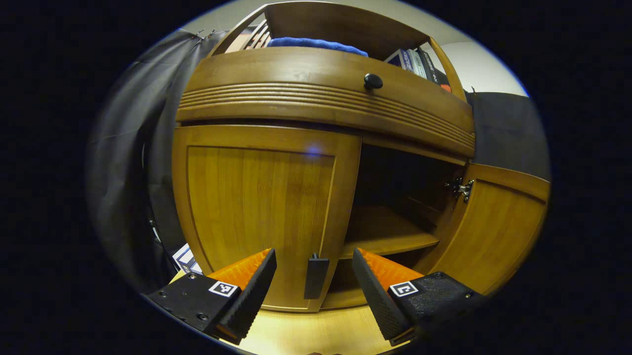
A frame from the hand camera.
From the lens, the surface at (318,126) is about 18cm away.
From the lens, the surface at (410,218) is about 39cm away.
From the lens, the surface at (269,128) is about 17cm away.
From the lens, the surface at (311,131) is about 18cm away.
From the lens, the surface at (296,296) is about 27cm away.
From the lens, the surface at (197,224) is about 19cm away.
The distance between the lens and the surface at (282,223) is 21cm.
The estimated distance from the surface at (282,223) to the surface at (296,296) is 25cm.
